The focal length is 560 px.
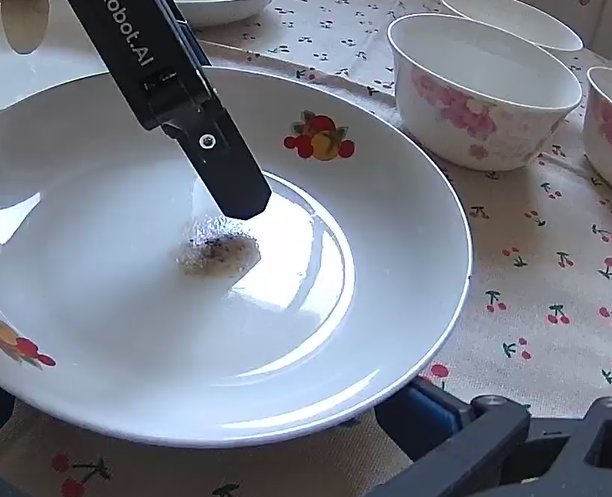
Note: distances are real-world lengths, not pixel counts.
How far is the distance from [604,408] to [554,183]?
237 millimetres

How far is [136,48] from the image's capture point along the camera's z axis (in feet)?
0.43

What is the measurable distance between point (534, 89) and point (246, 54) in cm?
18.5

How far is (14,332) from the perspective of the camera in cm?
12.6

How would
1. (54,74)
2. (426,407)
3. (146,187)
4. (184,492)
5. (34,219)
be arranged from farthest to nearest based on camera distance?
(54,74) → (146,187) → (34,219) → (184,492) → (426,407)

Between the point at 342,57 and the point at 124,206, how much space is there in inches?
10.09

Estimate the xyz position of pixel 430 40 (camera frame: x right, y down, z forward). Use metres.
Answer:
(0.079, -0.123, 0.314)

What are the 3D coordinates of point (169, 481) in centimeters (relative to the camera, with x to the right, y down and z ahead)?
(-3.6, 6.5, 14.2)

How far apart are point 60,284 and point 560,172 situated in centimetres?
28.1

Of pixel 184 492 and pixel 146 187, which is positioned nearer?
pixel 184 492

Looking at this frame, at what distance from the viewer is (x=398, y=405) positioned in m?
0.12

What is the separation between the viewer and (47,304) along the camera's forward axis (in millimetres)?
144

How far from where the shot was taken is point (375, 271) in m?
0.17

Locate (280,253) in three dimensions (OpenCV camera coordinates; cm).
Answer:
(-0.8, 0.2, 17.8)

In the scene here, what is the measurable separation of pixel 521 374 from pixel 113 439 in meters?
0.14

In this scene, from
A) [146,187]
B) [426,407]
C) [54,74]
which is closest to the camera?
[426,407]

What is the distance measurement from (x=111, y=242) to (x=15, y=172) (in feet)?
0.14

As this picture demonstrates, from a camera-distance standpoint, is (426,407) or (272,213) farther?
(272,213)

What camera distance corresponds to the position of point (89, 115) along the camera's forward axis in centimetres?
18.4

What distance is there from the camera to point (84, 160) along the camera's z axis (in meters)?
0.18

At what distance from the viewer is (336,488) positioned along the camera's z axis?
0.492ft

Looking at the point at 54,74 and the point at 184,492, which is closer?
the point at 184,492

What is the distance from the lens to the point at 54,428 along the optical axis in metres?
0.14
